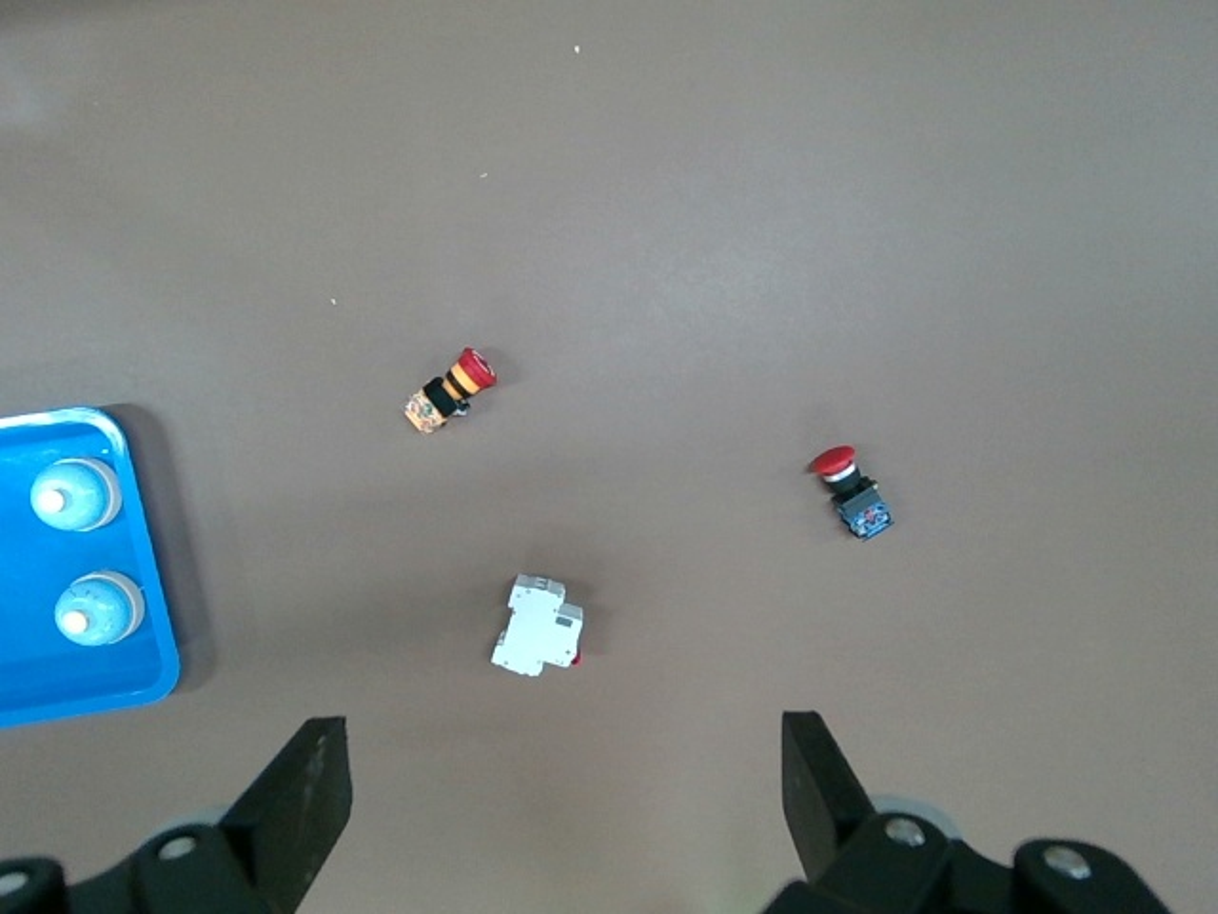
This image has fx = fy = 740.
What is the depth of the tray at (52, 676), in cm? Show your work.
Actual size ≈ 26.7 cm
Edges: (90, 408), (90, 713)
Size in pixels = 713 - 408 = 305 px
Distance from the camera = focal length · actual size / size in pixels = 740 · 26.7 / 305 = 64.8 cm
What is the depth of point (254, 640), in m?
0.668
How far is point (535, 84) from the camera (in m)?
0.608
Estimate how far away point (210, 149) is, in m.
0.611
